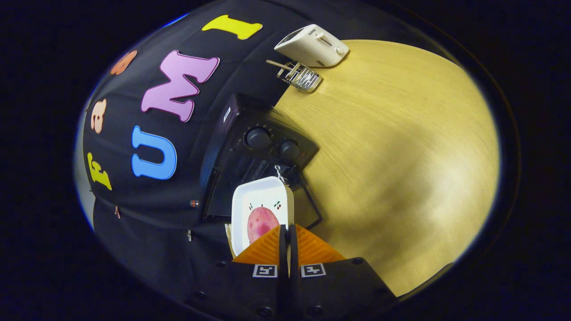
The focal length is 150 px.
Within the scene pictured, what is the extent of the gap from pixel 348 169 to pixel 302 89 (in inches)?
12.14

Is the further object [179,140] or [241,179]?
[179,140]

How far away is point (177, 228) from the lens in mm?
764

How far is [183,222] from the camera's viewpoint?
31.90 inches

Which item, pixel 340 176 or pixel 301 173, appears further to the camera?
pixel 301 173

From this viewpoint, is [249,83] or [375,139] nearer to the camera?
[375,139]

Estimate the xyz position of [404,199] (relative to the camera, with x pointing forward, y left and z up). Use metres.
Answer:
(0.159, -0.167, -0.055)

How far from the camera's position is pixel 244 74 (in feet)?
1.541

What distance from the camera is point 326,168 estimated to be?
28.9cm

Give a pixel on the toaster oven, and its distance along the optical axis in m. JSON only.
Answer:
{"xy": [258, 156], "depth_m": 0.245}

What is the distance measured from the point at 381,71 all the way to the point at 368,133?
191mm

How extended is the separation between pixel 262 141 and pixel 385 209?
0.732 feet

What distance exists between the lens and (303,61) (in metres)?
0.342

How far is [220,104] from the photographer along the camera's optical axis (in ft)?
1.707

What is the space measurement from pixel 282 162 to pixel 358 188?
0.149 meters

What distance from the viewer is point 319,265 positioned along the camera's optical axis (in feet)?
0.216

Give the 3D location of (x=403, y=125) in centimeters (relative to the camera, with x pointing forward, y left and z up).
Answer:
(17.6, -18.5, 7.7)

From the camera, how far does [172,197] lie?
0.681m
